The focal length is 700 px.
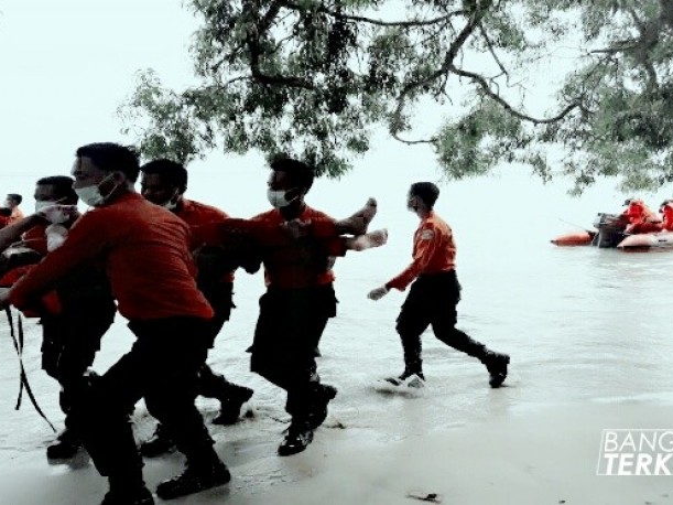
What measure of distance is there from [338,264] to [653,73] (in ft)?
50.7

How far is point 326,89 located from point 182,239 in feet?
7.72

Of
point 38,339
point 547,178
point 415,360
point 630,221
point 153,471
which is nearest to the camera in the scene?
point 153,471

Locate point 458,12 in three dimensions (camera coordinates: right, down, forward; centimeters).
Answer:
(95, -187, 539)

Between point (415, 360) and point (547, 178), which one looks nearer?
point (415, 360)

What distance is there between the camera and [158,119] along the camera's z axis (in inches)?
217

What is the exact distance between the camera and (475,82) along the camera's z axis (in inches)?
267

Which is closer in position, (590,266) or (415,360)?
(415,360)

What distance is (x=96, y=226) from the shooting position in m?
3.06

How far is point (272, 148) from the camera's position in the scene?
18.5 feet

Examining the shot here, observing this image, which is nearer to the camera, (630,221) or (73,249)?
(73,249)

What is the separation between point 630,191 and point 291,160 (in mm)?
3347

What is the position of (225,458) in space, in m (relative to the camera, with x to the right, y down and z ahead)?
(-0.69, 1.27, 4.35)

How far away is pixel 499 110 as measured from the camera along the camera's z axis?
7029 millimetres

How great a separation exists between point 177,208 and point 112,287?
1.61 m

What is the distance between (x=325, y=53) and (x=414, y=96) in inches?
56.7

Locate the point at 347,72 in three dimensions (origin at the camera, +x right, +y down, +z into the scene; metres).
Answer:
(0.08, -1.34, 5.19)

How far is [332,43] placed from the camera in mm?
4976

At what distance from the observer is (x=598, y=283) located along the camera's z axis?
48.2 ft

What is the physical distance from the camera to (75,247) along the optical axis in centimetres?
305

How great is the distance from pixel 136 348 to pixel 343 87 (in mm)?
2812

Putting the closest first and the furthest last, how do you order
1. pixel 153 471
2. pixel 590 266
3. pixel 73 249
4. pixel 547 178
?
pixel 73 249, pixel 153 471, pixel 547 178, pixel 590 266

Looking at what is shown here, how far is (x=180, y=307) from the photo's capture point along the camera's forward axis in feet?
10.4
